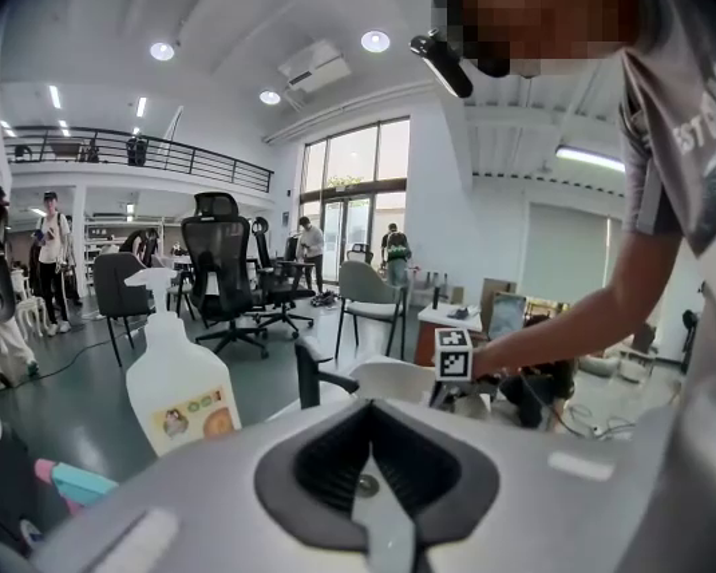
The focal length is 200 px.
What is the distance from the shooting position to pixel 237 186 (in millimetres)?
5006

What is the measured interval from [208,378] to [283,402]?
109.3 centimetres

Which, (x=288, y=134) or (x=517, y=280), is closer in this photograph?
(x=517, y=280)

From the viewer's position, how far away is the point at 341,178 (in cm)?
515.7

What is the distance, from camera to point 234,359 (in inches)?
54.78

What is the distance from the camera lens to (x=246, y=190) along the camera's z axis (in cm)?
527.2

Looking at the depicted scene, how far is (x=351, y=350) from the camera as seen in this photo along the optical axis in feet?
6.012

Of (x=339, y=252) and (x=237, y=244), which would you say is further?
(x=339, y=252)

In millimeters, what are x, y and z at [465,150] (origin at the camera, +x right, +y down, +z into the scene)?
(1383, -1815, 2213)

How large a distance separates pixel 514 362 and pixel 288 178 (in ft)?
22.607

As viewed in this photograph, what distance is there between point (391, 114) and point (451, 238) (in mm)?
3441

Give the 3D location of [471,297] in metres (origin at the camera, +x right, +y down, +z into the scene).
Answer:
(2.236, 0.204, 3.645)

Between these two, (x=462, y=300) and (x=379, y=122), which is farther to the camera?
(x=379, y=122)

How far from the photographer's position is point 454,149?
223.6 cm

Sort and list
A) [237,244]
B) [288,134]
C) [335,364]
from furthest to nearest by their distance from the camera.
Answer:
1. [288,134]
2. [335,364]
3. [237,244]

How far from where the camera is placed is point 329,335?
6.906 ft

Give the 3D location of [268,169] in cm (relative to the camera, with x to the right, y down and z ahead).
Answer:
(-292.5, -385.1, 588.7)

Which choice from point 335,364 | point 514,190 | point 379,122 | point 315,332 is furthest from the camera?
point 379,122

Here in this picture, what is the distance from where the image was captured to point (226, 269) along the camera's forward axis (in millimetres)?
1264

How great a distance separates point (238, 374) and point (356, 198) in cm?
479.5

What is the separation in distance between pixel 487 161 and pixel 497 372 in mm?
3762

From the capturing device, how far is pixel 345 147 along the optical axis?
16.494ft

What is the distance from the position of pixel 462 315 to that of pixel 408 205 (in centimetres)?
332.7
